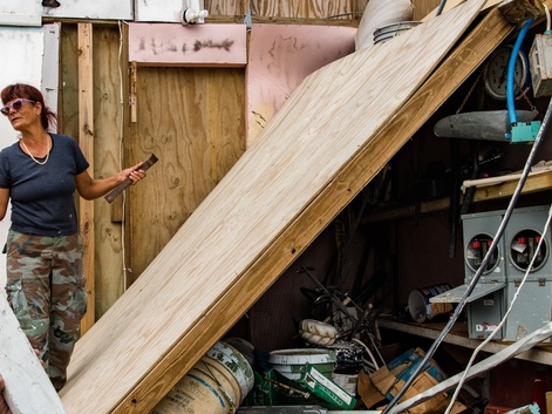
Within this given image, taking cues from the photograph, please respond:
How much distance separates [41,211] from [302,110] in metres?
1.69

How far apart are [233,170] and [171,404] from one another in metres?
2.48

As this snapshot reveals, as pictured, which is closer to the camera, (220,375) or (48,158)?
(220,375)

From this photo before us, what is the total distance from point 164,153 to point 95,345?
69.0 inches

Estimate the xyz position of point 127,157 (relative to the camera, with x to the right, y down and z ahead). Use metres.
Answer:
(-1.07, -0.35, 4.94)

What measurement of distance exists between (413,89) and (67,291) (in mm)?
1945

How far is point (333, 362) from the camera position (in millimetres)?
3300

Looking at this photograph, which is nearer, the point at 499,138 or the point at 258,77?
the point at 499,138

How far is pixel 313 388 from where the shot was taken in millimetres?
3137

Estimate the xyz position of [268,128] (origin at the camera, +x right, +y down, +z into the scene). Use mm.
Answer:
(-58, -528, 4821)

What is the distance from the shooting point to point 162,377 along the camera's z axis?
7.05ft

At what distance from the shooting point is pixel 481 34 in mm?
2565

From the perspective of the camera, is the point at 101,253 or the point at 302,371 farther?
the point at 101,253

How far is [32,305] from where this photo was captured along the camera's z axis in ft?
10.6

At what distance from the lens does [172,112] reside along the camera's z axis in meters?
5.04

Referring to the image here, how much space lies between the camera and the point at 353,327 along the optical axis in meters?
4.05

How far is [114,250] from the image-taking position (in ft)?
15.9

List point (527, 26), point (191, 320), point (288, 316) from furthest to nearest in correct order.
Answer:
point (288, 316), point (527, 26), point (191, 320)

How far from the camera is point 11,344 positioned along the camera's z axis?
1.36 metres

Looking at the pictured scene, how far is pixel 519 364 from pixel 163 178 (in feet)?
9.49

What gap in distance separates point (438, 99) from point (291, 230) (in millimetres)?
689

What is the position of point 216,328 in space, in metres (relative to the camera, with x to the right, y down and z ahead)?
(-0.20, 0.40, 2.22)

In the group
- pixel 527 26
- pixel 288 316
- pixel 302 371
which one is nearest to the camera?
pixel 527 26
